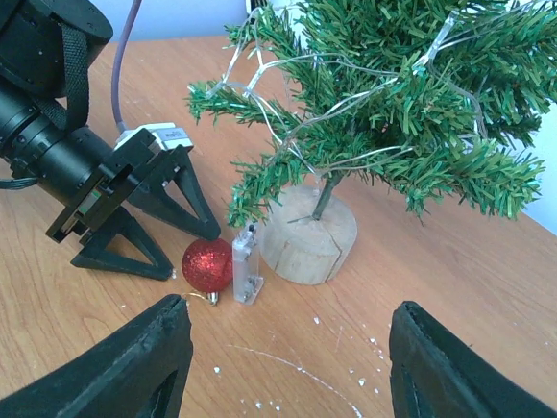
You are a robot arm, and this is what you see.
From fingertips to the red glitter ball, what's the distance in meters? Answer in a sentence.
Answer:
The straight-line distance between the gripper tips and the red glitter ball is 0.235 m.
